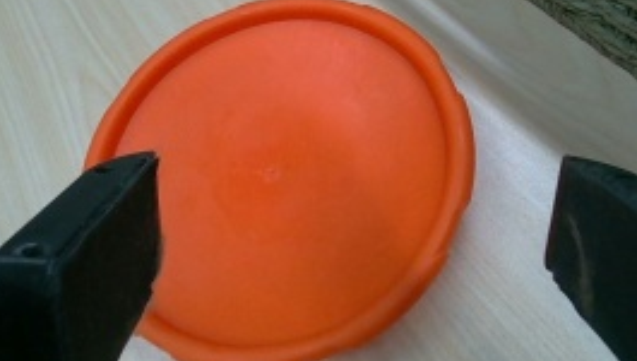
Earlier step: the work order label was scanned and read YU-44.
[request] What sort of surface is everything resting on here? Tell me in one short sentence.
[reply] It is a pale surface with a wood-grain look.
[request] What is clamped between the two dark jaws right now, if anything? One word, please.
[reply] Nothing
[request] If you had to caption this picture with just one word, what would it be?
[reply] Orange
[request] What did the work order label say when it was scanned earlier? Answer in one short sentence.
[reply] The work order label read YU-44.
[request] camera to the point at x=131, y=220 distance pls
Give it in mm.
[reply] Around 82 millimetres.
